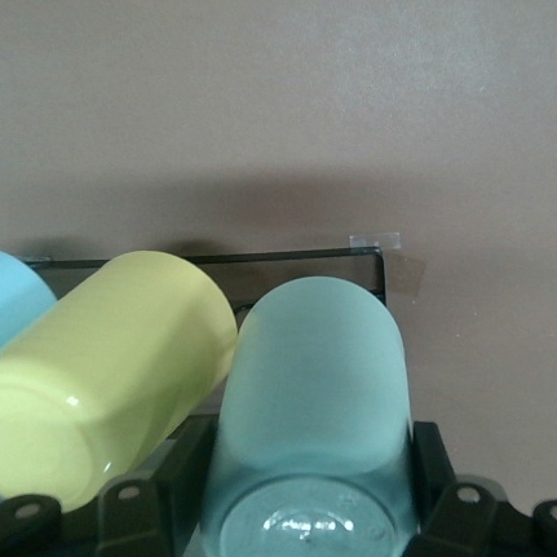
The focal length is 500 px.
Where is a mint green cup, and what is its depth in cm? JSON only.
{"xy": [313, 390], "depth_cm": 13.8}
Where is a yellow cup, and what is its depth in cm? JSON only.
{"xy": [88, 378], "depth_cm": 15.3}
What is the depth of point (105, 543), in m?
0.095
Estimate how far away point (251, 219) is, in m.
0.295
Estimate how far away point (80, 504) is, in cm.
15.8
